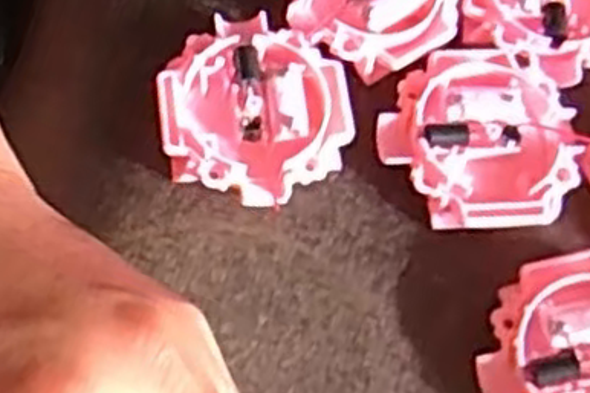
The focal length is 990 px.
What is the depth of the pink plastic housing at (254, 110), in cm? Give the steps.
Edge pixels: (156, 107), (352, 107)
Physical span: about 5.6 cm
Span in the image = 352 - 156 = 196 px
Depth = focal length * physical span / span in the image = 990 * 5.6 / 196 = 28.3 cm
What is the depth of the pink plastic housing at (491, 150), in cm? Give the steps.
Edge pixels: (375, 146), (582, 146)
Physical span: about 5.9 cm
Span in the image = 582 - 375 = 207 px
Depth = focal length * physical span / span in the image = 990 * 5.9 / 207 = 28.2 cm
